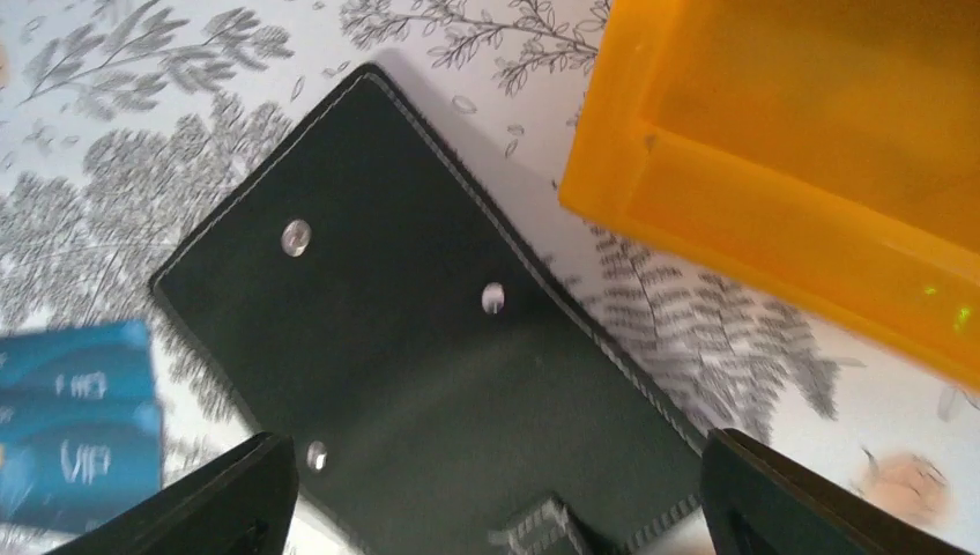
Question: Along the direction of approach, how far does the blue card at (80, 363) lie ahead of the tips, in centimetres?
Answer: 7.4 cm

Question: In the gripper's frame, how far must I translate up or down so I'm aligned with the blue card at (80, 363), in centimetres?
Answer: 3.2 cm down

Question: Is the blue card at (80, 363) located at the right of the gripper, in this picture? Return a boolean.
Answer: False

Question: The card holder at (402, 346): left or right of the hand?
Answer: Left

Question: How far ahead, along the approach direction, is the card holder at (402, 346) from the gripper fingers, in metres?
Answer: 0.051 m

